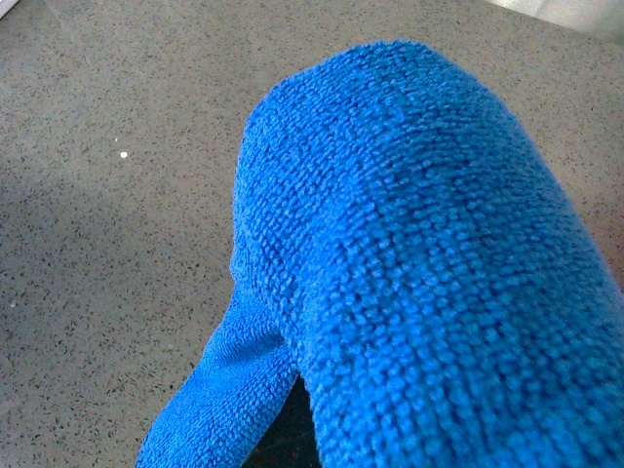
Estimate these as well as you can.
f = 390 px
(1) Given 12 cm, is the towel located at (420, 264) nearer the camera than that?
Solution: yep
